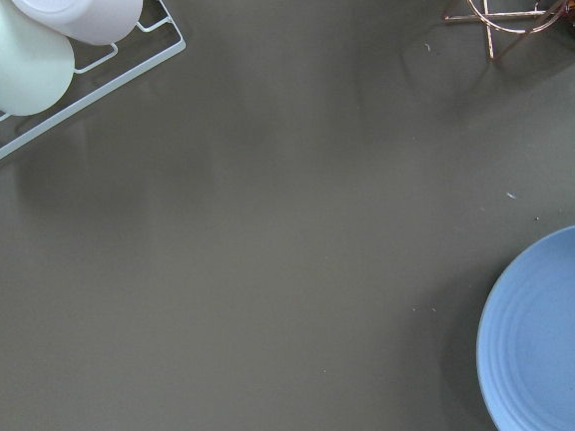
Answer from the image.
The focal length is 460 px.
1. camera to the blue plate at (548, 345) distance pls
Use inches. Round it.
16 inches
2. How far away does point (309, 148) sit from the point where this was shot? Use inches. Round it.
17 inches
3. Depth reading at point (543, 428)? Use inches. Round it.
16 inches
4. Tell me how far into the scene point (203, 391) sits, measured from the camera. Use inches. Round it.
16 inches
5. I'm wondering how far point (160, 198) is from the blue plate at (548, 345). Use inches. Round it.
15 inches
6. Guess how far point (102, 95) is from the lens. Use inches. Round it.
17 inches
